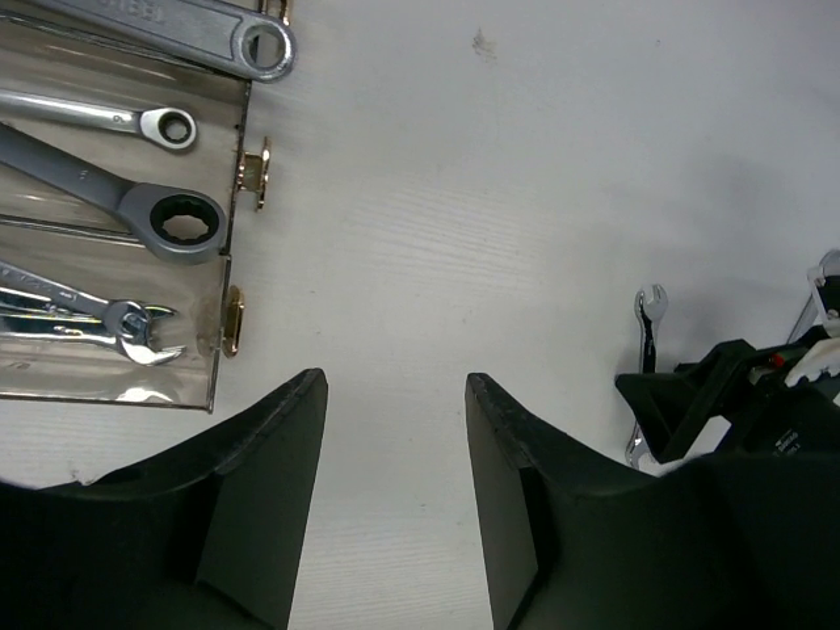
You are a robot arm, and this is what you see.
If the image is cropped to the columns between its left edge and the small wrench at x=651, y=298's center, is the large wrench at x=214, y=33's center inside the crop?
yes
Which vertical rule-of-thirds line is the small wrench at x=651, y=298 farther from: right or left?
left
If the large wrench at x=214, y=33 is ranked as more distant from the camera than the small wrench at x=651, y=298, is that ranking correct or wrong?
wrong
When painting this scene from back to front, would the small wrench at x=651, y=298 be painted after the large wrench at x=214, y=33?
no
Turning the picture 90 degrees clockwise into portrait, which half would hold the large wrench at x=214, y=33, the bottom or top?
top
